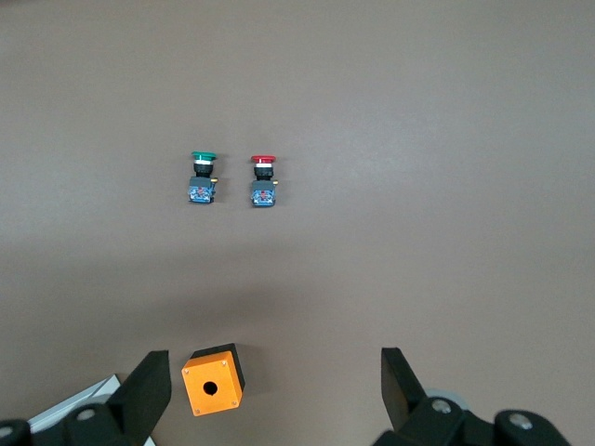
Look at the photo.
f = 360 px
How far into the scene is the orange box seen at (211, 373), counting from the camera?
Around 54.3 cm
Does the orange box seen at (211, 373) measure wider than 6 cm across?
Yes
